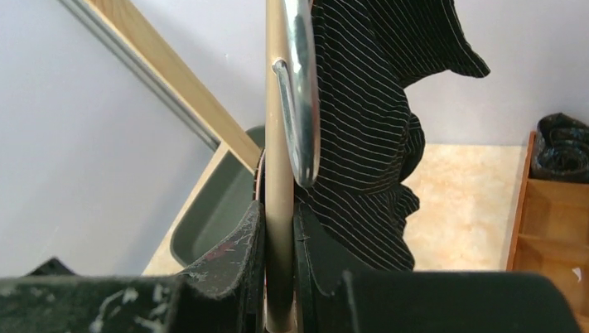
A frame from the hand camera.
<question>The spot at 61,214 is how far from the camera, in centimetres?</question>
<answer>The depth is 73.8 centimetres.</answer>
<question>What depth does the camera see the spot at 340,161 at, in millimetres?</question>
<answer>Close to 158 millimetres.</answer>
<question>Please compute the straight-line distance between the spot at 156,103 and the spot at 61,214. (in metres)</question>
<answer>Estimated: 0.327 metres.</answer>
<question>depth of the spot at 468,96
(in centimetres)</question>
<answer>About 54.3 centimetres from the camera.</answer>
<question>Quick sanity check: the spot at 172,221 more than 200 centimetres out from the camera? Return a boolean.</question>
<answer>False</answer>
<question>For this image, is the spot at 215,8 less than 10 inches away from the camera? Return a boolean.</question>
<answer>False</answer>
